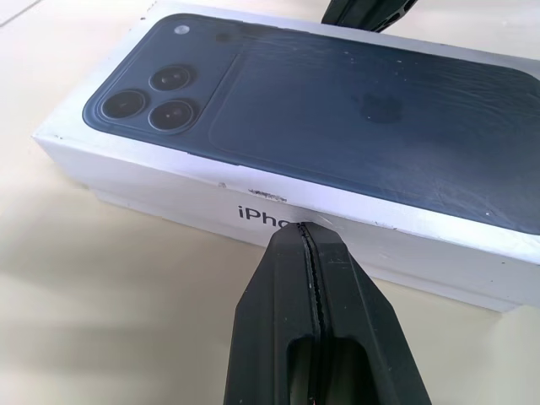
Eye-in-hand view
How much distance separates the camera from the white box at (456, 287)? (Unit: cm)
Looks like 10.7 cm.

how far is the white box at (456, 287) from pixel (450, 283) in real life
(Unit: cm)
I'd say 0.2 cm.

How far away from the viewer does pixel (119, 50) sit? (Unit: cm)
It's roughly 12.9 cm from the lens.

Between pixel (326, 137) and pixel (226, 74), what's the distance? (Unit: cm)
Close to 4.5 cm.

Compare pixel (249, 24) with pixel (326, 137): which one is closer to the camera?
Closer: pixel (326, 137)

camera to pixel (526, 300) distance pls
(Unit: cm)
Roughly 10.2 cm from the viewpoint.

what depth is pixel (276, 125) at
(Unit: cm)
It's 10.3 cm away.

